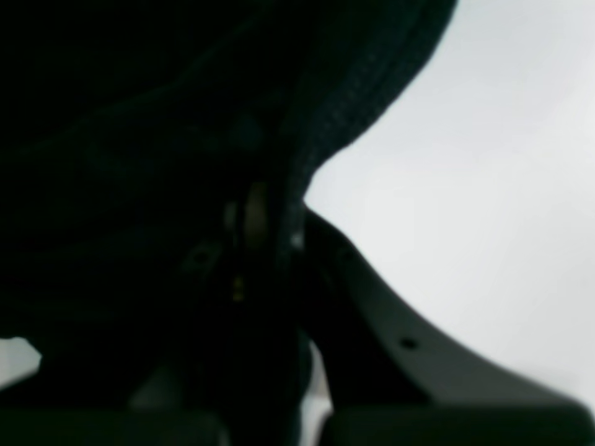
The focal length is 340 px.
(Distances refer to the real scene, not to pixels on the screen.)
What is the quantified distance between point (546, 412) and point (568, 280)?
187 mm

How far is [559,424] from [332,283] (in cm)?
4.8

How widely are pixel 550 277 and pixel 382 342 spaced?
17.6 centimetres

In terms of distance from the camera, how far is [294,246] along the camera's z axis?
9.4 cm

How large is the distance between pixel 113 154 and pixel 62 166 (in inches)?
1.15

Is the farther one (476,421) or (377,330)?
(377,330)

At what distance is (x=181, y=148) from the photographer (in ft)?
0.51

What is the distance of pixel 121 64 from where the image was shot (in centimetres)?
16.5

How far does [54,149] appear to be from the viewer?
0.526 ft

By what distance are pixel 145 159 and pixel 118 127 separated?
0.02 metres

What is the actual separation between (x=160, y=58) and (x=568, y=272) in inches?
9.25

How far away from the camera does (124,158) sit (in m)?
0.16

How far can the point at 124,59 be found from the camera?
0.541 feet

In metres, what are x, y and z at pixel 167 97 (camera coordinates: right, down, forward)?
(-0.061, -0.058, 0.153)

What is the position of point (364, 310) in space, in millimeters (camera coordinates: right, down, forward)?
(13, 17, 66)

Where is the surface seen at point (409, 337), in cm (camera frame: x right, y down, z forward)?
(1.9, 2.0, 6.0)

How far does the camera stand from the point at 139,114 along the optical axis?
0.509 feet

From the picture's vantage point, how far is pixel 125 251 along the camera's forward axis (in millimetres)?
170

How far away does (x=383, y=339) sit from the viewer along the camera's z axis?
0.193 ft
